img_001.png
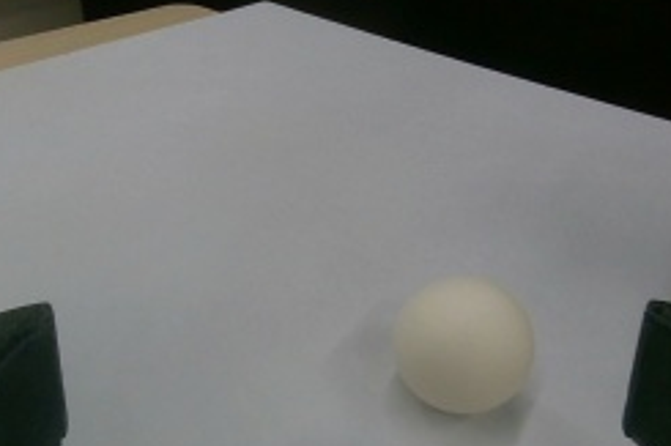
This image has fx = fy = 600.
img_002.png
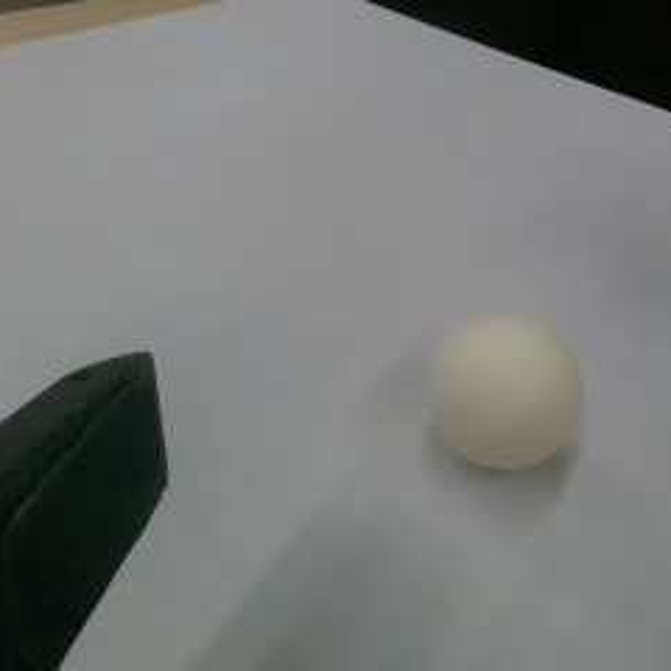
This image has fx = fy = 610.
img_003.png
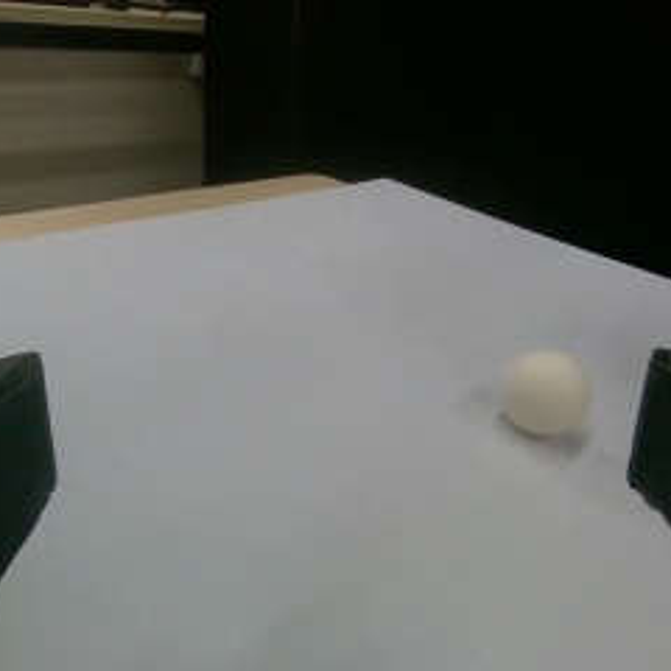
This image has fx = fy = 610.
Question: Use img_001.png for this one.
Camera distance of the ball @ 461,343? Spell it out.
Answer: sixteen centimetres

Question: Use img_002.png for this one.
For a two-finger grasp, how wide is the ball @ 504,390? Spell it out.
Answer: four centimetres

